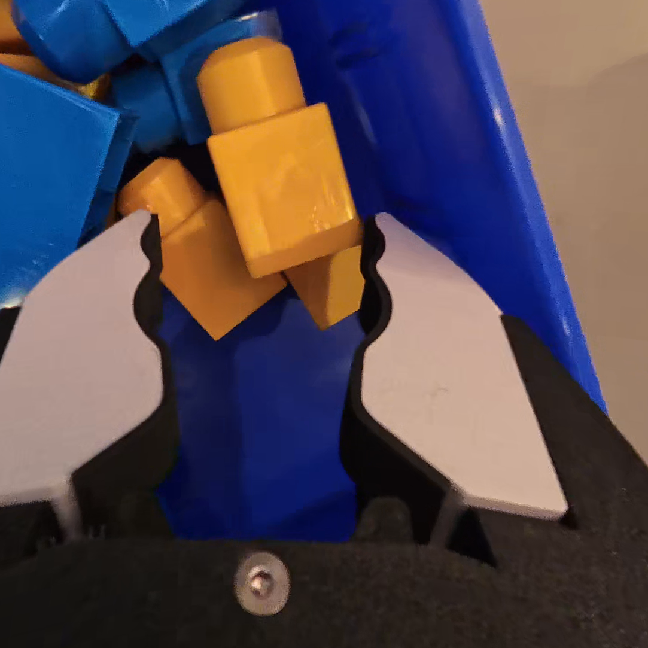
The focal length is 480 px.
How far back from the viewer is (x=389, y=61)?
3.95 inches

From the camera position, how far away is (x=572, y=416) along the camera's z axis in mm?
81

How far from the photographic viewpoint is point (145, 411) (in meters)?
0.07

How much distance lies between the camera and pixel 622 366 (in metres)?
0.25

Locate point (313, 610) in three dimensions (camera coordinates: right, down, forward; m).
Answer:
(-0.002, 0.027, 0.053)

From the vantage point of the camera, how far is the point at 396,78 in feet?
0.33

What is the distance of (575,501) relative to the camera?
0.232ft

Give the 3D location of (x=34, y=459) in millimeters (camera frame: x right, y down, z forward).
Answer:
(-39, 18, 64)

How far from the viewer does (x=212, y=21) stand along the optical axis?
11.5cm

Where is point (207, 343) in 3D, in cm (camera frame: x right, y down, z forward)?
(-4.9, 0.6, 19.5)

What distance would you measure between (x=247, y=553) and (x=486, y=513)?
3.1 centimetres

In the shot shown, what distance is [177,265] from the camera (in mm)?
148

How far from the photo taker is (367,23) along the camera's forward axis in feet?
0.32
